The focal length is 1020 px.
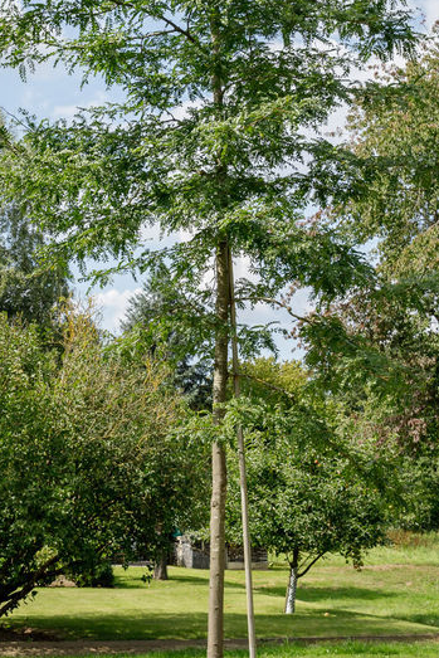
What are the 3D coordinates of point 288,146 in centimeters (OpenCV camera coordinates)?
(43, -112, 624)

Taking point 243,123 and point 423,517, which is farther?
point 423,517

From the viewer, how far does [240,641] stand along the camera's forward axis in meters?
17.6

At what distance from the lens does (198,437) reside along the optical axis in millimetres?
5993

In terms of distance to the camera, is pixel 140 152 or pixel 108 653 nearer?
pixel 140 152

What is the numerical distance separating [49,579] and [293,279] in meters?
13.8

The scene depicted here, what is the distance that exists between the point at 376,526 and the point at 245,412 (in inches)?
647

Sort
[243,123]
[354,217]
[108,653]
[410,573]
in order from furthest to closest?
[410,573] > [108,653] > [354,217] > [243,123]

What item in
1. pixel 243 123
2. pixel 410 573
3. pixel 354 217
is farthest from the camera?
pixel 410 573

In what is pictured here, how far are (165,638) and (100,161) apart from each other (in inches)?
550

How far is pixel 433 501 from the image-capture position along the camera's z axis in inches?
1347

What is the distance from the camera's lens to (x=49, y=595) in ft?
87.4

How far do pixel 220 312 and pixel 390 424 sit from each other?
25850 mm

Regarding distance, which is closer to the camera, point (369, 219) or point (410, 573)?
point (369, 219)

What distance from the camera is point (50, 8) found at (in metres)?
6.32

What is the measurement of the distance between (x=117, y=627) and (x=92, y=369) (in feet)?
16.4

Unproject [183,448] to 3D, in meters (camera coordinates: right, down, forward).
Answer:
(-0.59, 1.91, 16.88)

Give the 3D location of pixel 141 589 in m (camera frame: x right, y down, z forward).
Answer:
(-2.16, 7.11, 29.05)

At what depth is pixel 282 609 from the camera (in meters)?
23.8

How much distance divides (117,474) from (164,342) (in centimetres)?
1213

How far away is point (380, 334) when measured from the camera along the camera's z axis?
26502 millimetres

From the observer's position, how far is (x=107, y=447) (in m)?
18.1

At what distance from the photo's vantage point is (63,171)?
605cm
